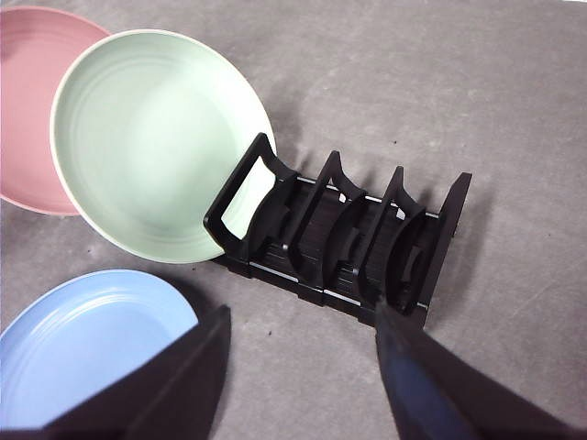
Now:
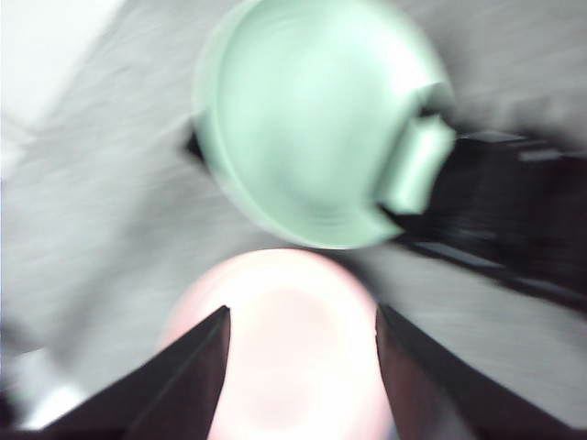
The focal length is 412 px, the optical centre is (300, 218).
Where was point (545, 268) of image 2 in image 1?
[331, 285]
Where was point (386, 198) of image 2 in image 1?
[216, 221]
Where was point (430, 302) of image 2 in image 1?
[243, 314]
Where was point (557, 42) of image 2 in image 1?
[361, 122]
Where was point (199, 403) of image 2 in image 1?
on the gripper
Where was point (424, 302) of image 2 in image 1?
[238, 314]
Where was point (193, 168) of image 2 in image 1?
hidden
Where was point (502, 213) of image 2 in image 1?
[306, 241]
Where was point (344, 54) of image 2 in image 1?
[193, 95]
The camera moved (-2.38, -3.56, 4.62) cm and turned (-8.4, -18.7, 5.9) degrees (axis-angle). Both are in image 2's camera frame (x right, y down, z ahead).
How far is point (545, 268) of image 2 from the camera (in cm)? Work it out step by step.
Match in image 1: (331, 285)
Lens distortion: small
Without the rotation = (331, 285) rotated by (8.4, 18.7, -5.9) degrees = (478, 216)
Shift in x = 478 − 545 = -67 px
Pixels from centre = 478 − 300 = 178 px
Depth = (focal length × move right − pixels from centre × move ahead) ÷ shift = (412 × (-2.38) − 178 × 4.62) ÷ (-67) = (-980.56 − 822.36) ÷ (-67) = -1802.92 ÷ (-67) = 26.9 cm
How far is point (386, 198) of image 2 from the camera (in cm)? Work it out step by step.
Match in image 1: (216, 221)
Lens distortion: small
Without the rotation = (216, 221) rotated by (8.4, 18.7, -5.9) degrees = (349, 162)
Shift in x = 349 − 386 = -37 px
Pixels from centre = 349 − 300 = 49 px
Depth = (focal length × move right − pixels from centre × move ahead) ÷ shift = (412 × (-2.38) − 49 × 4.62) ÷ (-37) = (-980.56 − 226.38) ÷ (-37) = -1206.94 ÷ (-37) = 32.6 cm
